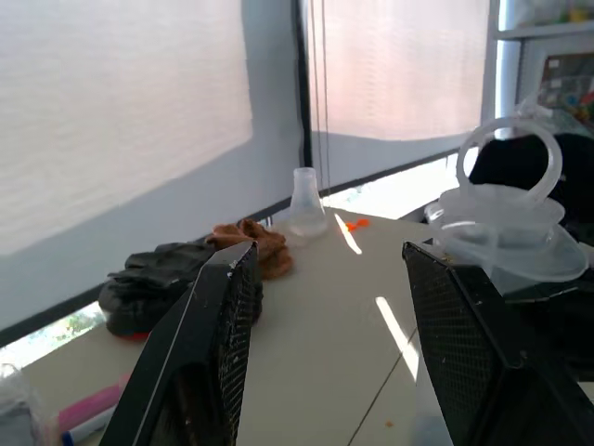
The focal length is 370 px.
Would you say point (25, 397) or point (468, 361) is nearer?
point (468, 361)

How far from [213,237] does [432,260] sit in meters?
0.552

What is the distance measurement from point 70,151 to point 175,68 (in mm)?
292

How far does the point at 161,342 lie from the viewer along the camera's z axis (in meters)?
0.064

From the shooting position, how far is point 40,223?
2.139 feet

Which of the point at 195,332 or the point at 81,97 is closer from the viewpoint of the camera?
the point at 195,332

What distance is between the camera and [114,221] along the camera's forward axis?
762 millimetres

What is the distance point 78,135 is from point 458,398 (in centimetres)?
77.9

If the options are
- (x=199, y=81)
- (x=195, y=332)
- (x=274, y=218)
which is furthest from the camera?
(x=274, y=218)

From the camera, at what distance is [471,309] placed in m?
0.067

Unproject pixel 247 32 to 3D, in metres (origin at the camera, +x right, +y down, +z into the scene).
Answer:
(-0.127, -0.490, 0.930)

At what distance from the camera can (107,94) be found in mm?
709

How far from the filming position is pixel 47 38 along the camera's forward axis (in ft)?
2.034

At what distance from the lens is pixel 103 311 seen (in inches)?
19.98

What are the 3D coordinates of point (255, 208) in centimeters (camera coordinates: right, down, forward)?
(-12.2, -4.6, 108.8)

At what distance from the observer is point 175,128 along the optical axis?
83.7cm

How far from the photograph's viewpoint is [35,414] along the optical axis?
0.329 metres

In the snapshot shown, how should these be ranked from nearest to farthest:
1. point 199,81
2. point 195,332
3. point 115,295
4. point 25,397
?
point 195,332 < point 25,397 < point 115,295 < point 199,81

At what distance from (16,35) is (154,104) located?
252mm

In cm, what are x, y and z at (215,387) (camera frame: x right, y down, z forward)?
(-1.4, 2.8, 6.3)

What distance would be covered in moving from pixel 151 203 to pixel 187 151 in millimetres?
147

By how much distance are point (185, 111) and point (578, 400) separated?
2.930ft
